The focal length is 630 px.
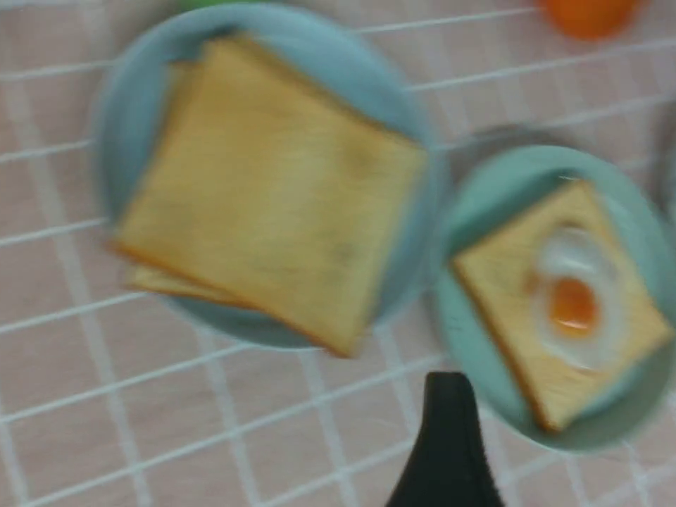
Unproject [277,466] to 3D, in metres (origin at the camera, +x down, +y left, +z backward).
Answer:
(0.109, 0.031, -0.326)

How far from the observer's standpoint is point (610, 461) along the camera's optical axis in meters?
0.399

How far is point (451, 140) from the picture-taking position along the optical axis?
0.402 meters

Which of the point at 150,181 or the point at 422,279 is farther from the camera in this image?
the point at 422,279

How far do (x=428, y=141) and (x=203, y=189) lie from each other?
148mm

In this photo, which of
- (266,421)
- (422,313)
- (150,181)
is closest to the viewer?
(150,181)

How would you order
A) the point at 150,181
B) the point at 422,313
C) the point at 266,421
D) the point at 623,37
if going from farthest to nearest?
the point at 623,37 → the point at 422,313 → the point at 266,421 → the point at 150,181

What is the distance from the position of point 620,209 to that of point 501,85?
117mm

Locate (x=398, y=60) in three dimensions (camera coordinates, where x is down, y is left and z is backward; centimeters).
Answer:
(-12.2, -3.8, -40.2)

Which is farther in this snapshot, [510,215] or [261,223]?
[510,215]

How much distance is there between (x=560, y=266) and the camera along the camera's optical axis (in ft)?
1.233

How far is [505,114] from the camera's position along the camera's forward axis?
421 millimetres

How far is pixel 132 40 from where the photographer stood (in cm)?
34.5

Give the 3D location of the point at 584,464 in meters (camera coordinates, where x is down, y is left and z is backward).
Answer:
(0.132, -0.154, -0.392)

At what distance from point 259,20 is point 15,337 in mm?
203

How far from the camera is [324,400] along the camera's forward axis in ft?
1.121

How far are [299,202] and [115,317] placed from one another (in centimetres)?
10.6

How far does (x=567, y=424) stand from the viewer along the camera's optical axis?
0.384 metres

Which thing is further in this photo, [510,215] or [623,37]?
[623,37]

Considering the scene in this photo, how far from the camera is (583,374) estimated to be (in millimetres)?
367

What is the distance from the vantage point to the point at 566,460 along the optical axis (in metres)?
0.388

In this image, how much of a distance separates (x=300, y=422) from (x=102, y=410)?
97mm

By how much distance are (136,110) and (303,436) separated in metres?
0.189
